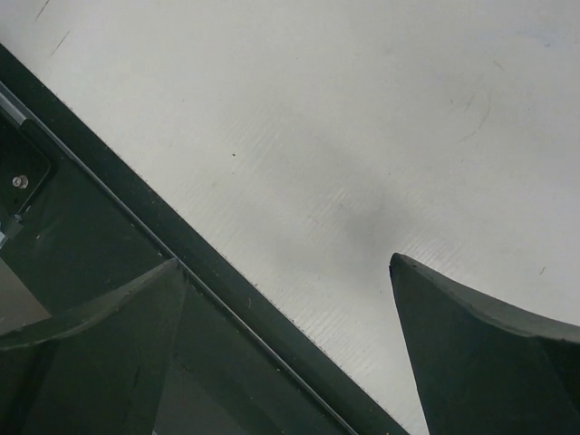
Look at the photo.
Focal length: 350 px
The distance from the black base rail @ (109, 236) to the point at (143, 337) is 0.264 m.
Relative to the camera, the black base rail @ (109, 236) sits at a depth of 0.337 m.
Along the camera's viewing axis, the point at (229, 186) is 0.316 m out.
The distance separating the point at (121, 196) and the point at (394, 242) is roughly 0.258 m.
The direct distance between the point at (397, 412) and the point at (39, 249) works out to 0.366 m.
The point at (121, 196) appears at a camera distance of 0.342 m.
The distance between the camera and the point at (397, 412) comes out to 0.285 m.
From the viewpoint of this photo, the point at (394, 242) is 0.287 m away.
